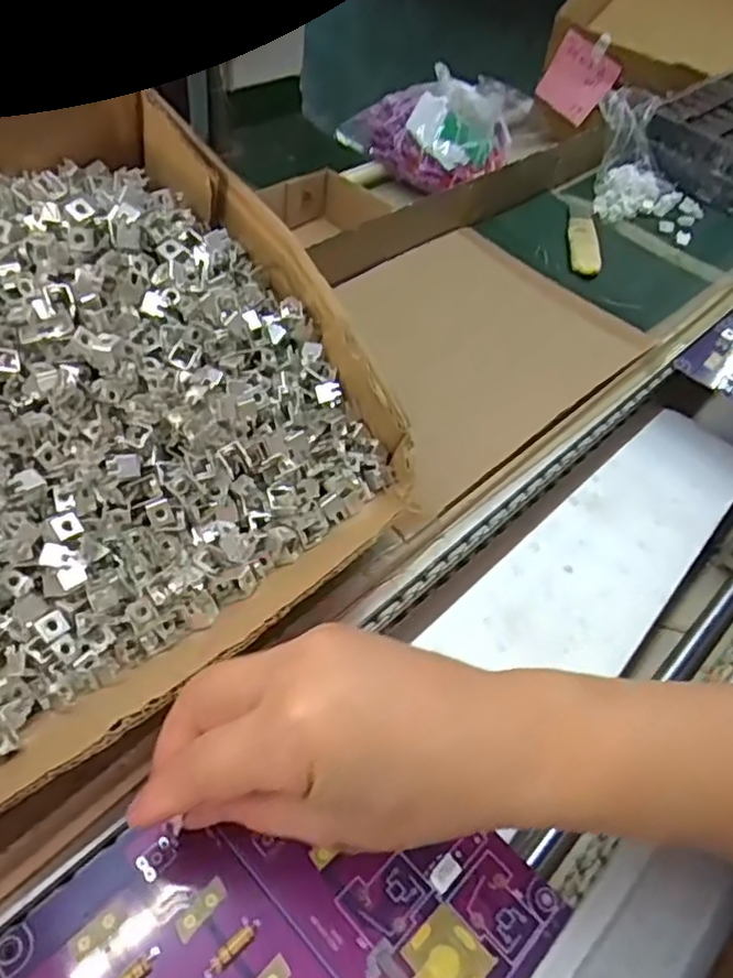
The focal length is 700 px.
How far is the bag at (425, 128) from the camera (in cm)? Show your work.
Endpoints: (343, 176), (532, 98)
Real size ≈ 24.2 cm
Apparent size = √((532 − 343)² + (176 − 98)²) = 204 px
Distance = focal length × real size / apparent size = 700 × 24.2 / 204 = 83.0 cm
